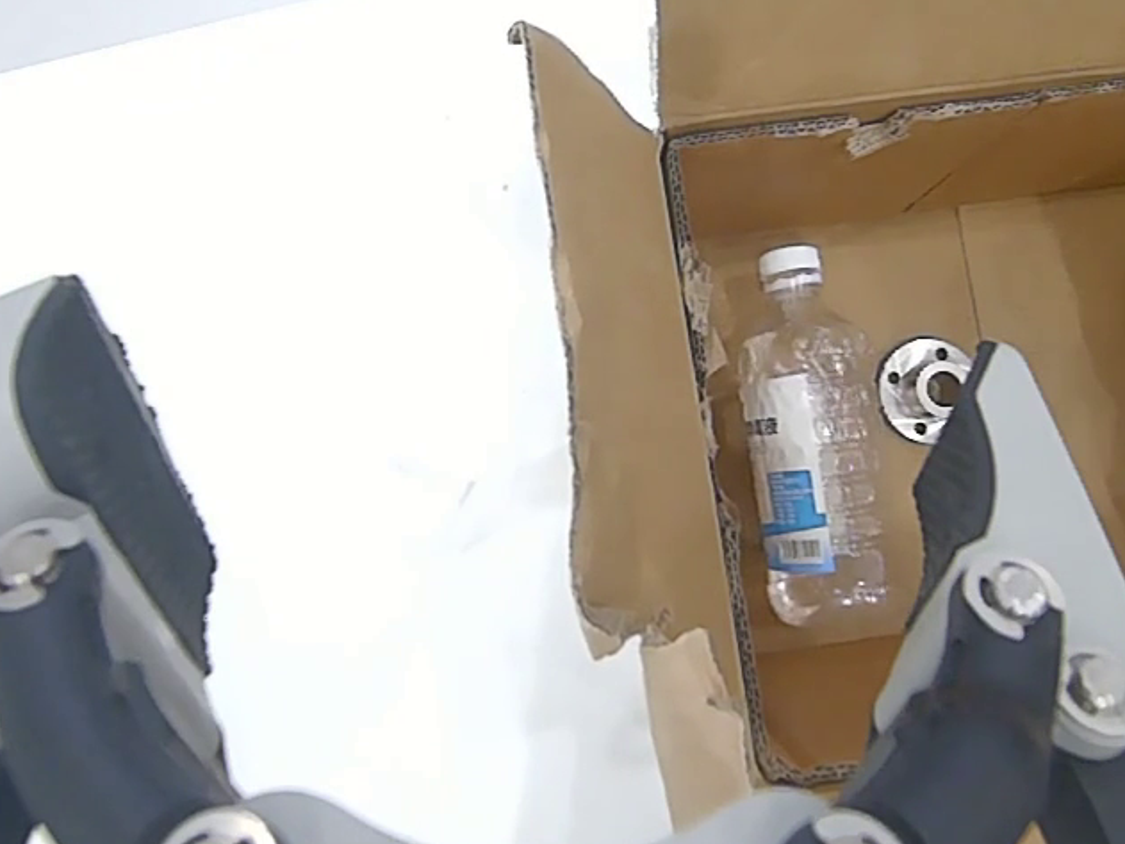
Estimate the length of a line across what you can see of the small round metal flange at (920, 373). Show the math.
Physical size ≈ 5.7 cm
Opposite edges: (896, 433), (936, 337)
Apparent size = sqrt((936 - 896)^2 + (433 - 337)^2) = 104 px
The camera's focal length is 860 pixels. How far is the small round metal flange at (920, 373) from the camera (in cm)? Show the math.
Distance from the camera = focal length * physical size / apparent size = 860 * 5.7 / 104 = 47.1 cm
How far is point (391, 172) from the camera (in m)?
0.491
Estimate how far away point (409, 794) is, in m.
0.434
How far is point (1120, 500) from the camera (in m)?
0.444
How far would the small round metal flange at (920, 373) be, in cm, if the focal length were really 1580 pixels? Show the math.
Distance from the camera = focal length * physical size / apparent size = 1580 * 5.7 / 104 = 86.6 cm
